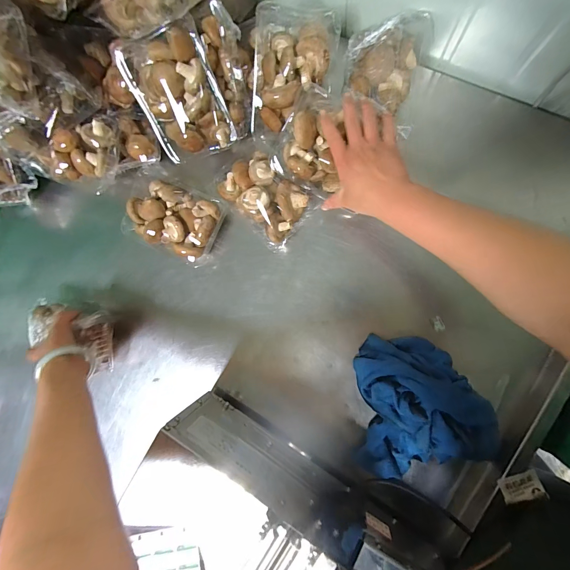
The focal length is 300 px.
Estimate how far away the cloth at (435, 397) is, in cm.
46.8
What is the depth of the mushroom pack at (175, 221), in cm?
53.2
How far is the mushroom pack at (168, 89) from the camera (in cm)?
45.1
